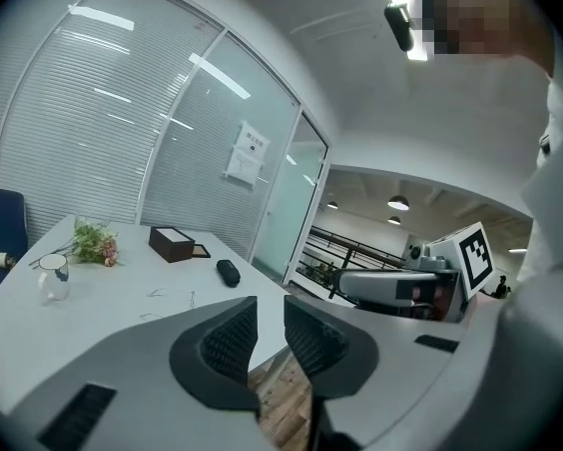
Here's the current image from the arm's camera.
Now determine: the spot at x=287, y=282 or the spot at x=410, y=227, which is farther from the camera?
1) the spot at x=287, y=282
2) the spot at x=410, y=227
2)
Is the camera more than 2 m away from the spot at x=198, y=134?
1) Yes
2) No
2)
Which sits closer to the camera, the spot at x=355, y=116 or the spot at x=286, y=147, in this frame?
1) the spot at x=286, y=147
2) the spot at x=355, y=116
1)
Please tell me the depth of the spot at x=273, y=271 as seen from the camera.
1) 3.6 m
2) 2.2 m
2)
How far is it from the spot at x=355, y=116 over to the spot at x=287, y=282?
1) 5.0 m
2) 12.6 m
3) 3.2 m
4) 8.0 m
3)
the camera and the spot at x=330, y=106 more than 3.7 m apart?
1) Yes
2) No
2)
